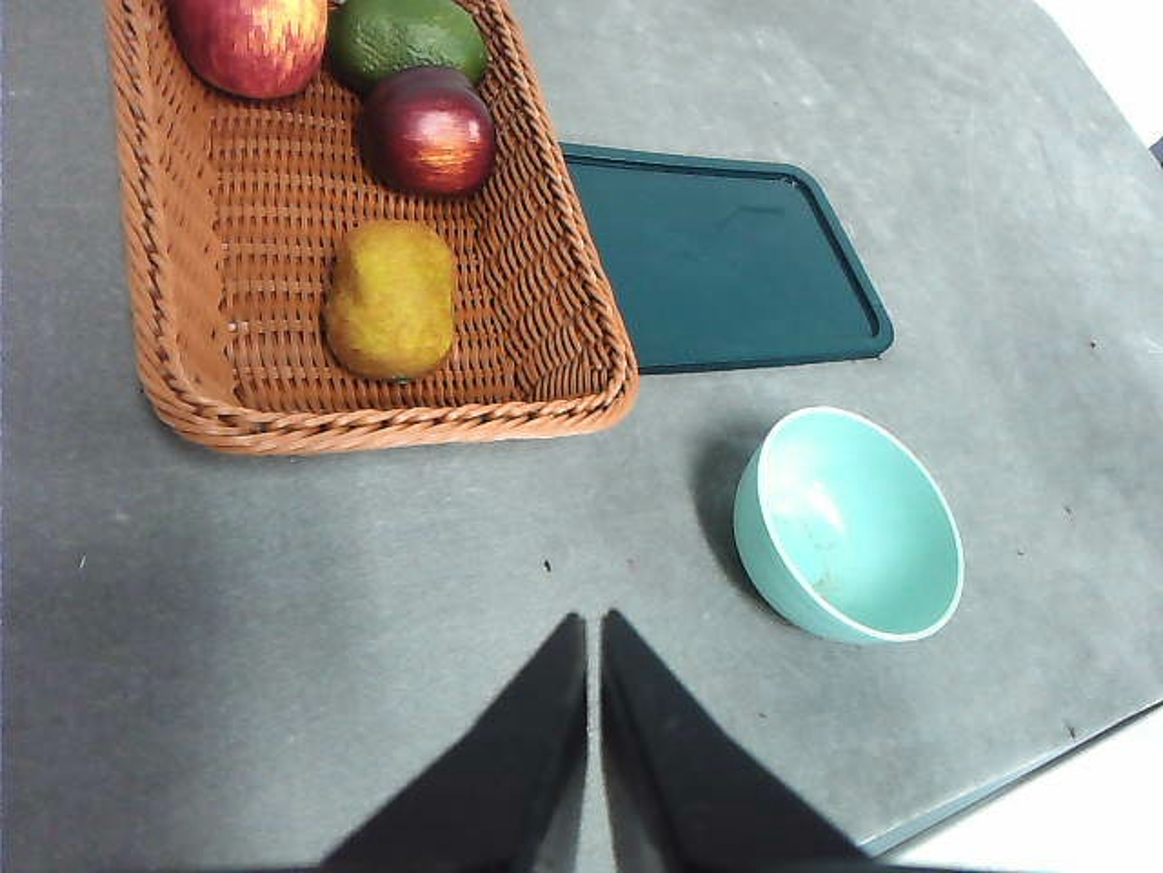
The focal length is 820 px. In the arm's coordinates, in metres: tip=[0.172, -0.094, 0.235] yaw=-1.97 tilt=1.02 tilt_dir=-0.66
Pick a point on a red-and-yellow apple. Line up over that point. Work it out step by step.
Red-and-yellow apple: at (251, 40)
Where the gripper would land: (358, 858)
Offset right in the image ≈ -0.111 m
Offset up in the image ≈ 0.314 m
Image right, in the arm's axes = (cos(yaw), sin(yaw)) = (cos(-1.97), sin(-1.97)) = (-0.389, -0.921)
Image up, in the arm's axes = (-sin(yaw), cos(yaw)) = (0.921, -0.389)
Move = offset right × image right + offset up × image up = -0.111 × (-0.389, -0.921) + 0.314 × (0.921, -0.389) = (0.332, -0.020) m
New position = tip + move = (0.172, -0.094) + (0.332, -0.020) = (0.504, -0.114) m
Distance to move = √(0.332² + (-0.020)²) = 0.333 m
Already lined up (within 0.02 m)? 0.333 ≥ 0.02, so no
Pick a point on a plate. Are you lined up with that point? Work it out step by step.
Plate: at (727, 255)
Where the gripper would land: (358, 858)
Offset right in the image ≈ 0.175 m
Offset up in the image ≈ 0.358 m
Image right, in the arm's axes = (cos(yaw), sin(yaw)) = (cos(-1.97), sin(-1.97)) = (-0.389, -0.921)
Image up, in the arm's axes = (-sin(yaw), cos(yaw)) = (0.921, -0.389)
Move = offset right × image right + offset up × image up = 0.175 × (-0.389, -0.921) + 0.358 × (0.921, -0.389) = (0.262, -0.300) m
New position = tip + move = (0.172, -0.094) + (0.262, -0.300) = (0.434, -0.394) m
Distance to move = √(0.262² + (-0.300)²) = 0.398 m
Lined up (within 0.02 m)? 0.398 ≥ 0.02, so no
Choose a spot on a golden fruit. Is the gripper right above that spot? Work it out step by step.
Golden fruit: at (391, 301)
Where the gripper would land: (358, 858)
Offset right in the image ≈ -0.030 m, ignoring height (the point only appears right of the landing spot because of the viewpoint)
Offset up in the image ≈ 0.192 m
Image right, in the arm's axes = (cos(yaw), sin(yaw)) = (cos(-1.97), sin(-1.97)) = (-0.389, -0.921)
Image up, in the arm's axes = (-sin(yaw), cos(yaw)) = (0.921, -0.389)
Move = offset right × image right + offset up × image up = -0.030 × (-0.389, -0.921) + 0.192 × (0.921, -0.389) = (0.189, -0.047) m
New position = tip + move = (0.172, -0.094) + (0.189, -0.047) = (0.361, -0.141) m
Distance to move = √(0.189² + (-0.047)²) = 0.195 m
Lined up (within 0.02 m)? 0.195 ≥ 0.02, so no
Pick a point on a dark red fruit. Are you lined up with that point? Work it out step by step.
Dark red fruit: at (431, 133)
Where the gripper would land: (358, 858)
Offset right in the image ≈ -0.027 m, ignoring height (the point only appears right of the landing spot because of the viewpoint)
Offset up in the image ≈ 0.295 m
Image right, in the arm's axes = (cos(yaw), sin(yaw)) = (cos(-1.97), sin(-1.97)) = (-0.389, -0.921)
Image up, in the arm's axes = (-sin(yaw), cos(yaw)) = (0.921, -0.389)
Move = offset right × image right + offset up × image up = -0.027 × (-0.389, -0.921) + 0.295 × (0.921, -0.389) = (0.282, -0.090) m
New position = tip + move = (0.172, -0.094) + (0.282, -0.090) = (0.454, -0.184) m
Distance to move = √(0.282² + (-0.090)²) = 0.296 m
Lined up (within 0.02 m)? 0.296 ≥ 0.02, so no
